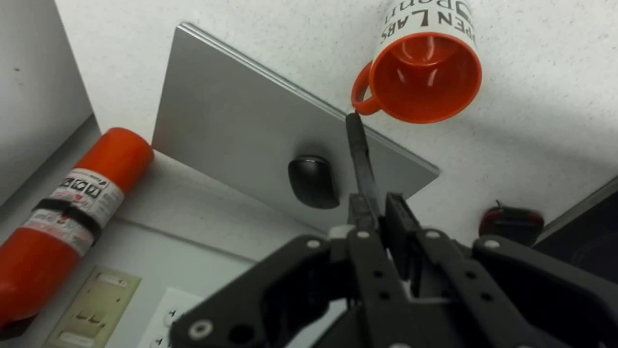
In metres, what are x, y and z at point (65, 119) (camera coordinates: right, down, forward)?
(-0.422, -0.095, 0.612)

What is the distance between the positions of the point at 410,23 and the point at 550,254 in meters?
0.46

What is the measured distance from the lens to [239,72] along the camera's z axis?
0.41 meters

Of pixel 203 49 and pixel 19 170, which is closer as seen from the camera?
pixel 203 49

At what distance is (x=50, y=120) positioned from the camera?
579mm

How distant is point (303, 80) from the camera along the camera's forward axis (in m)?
0.42

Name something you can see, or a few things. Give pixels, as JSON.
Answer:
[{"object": "dark pen", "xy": [358, 140]}]

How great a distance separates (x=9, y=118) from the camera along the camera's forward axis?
0.51 m

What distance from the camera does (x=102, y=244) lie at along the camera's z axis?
1.796 feet

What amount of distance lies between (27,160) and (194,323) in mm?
653

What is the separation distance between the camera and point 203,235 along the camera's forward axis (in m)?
0.59

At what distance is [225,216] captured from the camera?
624 mm

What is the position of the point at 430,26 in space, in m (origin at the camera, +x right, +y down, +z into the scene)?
(0.086, -0.107, 0.255)

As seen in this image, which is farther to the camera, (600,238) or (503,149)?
(600,238)

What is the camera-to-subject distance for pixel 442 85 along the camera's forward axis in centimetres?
31.6

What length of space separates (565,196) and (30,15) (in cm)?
74.0

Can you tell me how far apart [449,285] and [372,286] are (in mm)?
21
